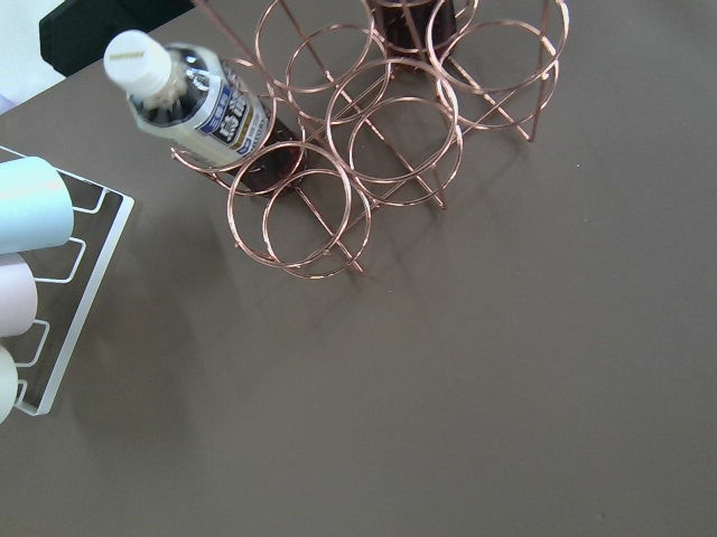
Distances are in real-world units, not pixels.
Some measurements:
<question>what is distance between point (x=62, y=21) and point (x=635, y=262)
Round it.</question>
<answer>58 centimetres or so.</answer>
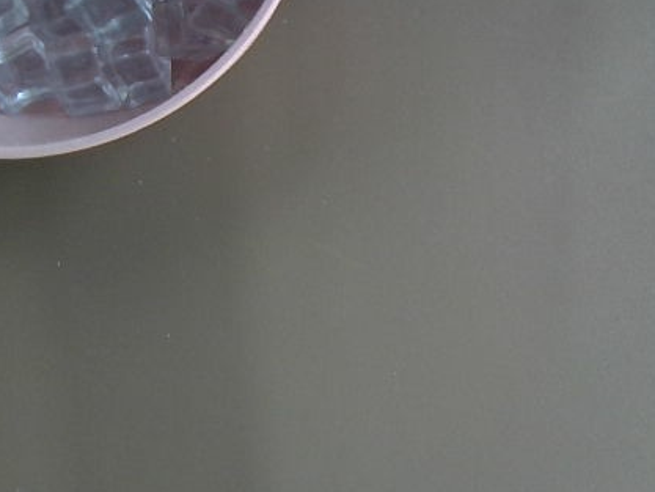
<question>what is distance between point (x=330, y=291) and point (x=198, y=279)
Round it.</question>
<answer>6 centimetres or so.</answer>
